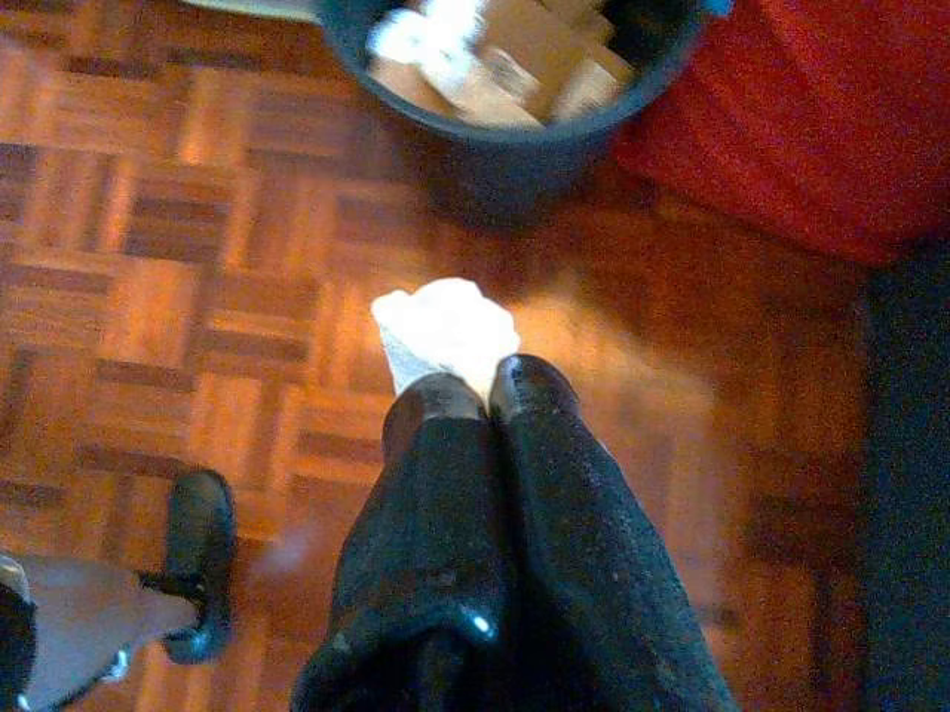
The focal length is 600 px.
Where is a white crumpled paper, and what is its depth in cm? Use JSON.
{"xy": [443, 325], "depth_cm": 9.9}
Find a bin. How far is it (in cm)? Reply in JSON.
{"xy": [505, 89], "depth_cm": 57.1}
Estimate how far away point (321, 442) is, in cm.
67.4
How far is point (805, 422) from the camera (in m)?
0.65
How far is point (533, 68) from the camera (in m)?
0.57
